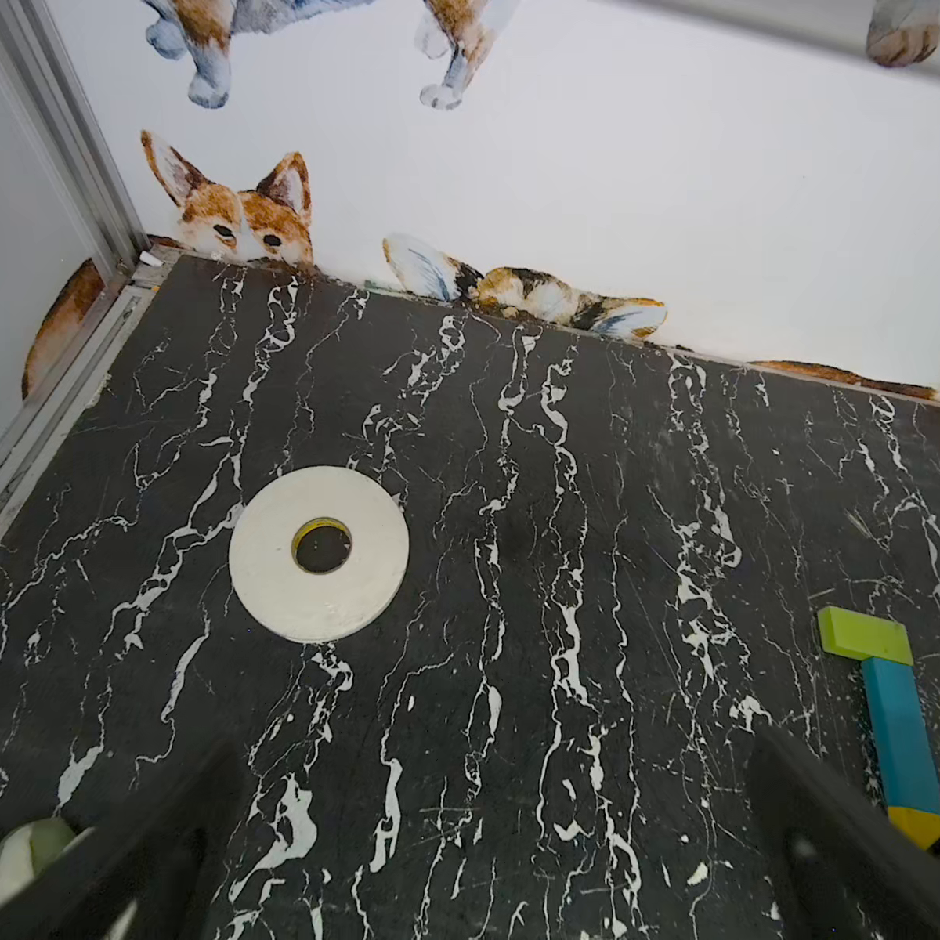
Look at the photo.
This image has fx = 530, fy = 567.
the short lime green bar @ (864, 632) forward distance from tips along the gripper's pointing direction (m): 0.231
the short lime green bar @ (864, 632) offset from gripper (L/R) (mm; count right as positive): 274
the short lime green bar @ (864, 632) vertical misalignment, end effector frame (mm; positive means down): 195
